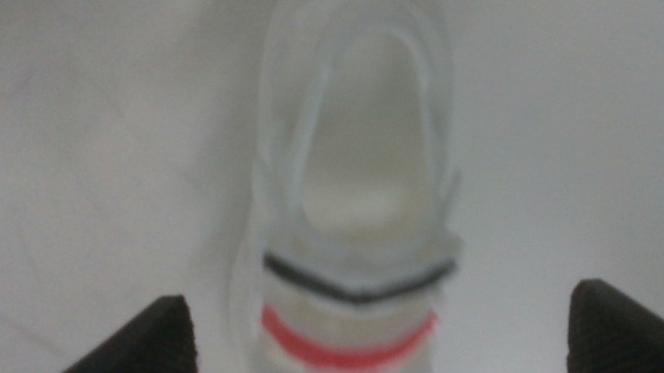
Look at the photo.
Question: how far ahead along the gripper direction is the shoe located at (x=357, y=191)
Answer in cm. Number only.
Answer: 3.4

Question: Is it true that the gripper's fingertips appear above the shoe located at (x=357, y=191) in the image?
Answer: no

